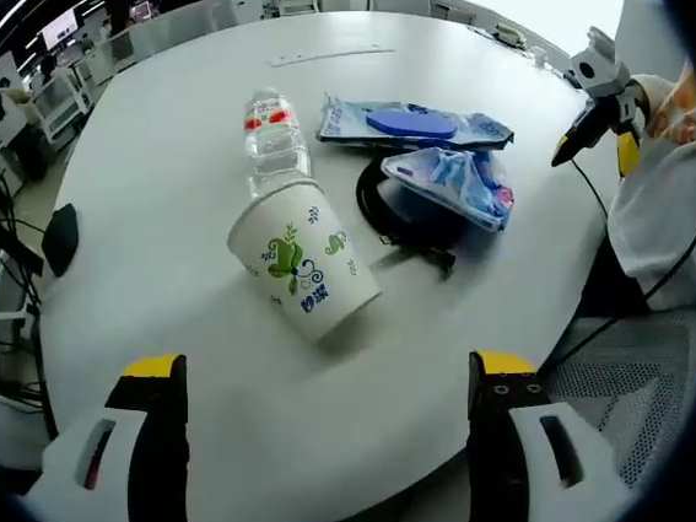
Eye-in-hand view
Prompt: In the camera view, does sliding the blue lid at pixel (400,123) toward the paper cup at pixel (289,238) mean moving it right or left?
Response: left

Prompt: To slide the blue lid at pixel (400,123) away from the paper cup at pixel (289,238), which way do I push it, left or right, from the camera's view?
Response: right

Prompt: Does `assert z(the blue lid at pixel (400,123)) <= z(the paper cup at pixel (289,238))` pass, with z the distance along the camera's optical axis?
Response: no

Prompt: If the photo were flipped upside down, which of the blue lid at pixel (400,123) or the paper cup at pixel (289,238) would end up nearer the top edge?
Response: the paper cup

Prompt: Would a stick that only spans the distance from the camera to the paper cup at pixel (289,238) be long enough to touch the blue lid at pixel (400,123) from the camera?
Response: no

